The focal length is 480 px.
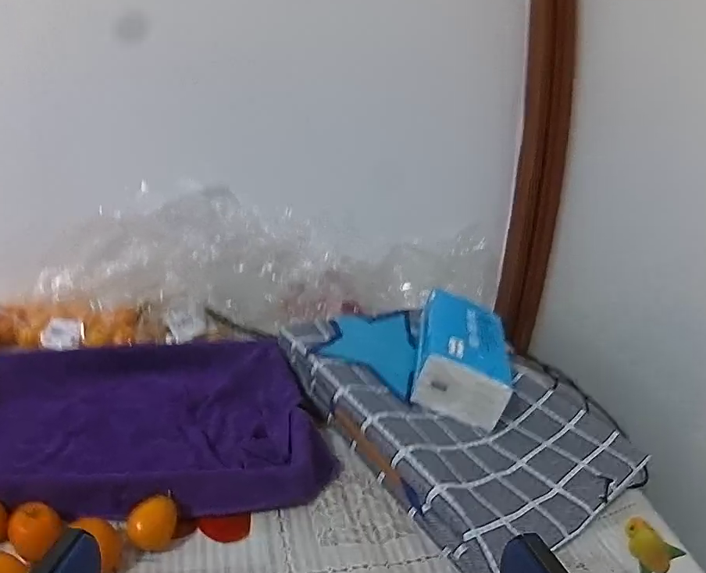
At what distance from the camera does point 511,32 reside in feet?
2.079

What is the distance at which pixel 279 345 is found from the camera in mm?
494

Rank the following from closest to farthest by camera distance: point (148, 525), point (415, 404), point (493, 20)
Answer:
point (148, 525)
point (415, 404)
point (493, 20)

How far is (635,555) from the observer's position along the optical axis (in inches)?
11.87

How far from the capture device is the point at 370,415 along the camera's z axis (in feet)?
1.243

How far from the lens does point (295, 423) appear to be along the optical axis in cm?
37.6

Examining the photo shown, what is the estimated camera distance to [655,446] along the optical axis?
49.2 cm

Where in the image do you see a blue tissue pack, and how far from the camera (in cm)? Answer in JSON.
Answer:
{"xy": [465, 359], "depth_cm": 42.1}

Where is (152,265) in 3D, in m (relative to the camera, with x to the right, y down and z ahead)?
(-0.250, -0.034, 0.575)

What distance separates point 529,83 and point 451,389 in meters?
0.505

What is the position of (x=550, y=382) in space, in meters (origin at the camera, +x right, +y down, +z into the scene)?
(0.258, 0.113, 0.577)

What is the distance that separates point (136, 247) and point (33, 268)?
0.506ft

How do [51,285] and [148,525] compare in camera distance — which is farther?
[51,285]

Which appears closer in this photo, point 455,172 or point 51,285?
point 51,285

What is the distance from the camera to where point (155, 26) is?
0.517m

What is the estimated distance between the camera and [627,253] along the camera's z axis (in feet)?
1.824

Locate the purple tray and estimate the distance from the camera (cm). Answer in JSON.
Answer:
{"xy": [129, 414], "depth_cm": 40.5}

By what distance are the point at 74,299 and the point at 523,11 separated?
76.2 centimetres

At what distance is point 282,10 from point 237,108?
0.487 ft
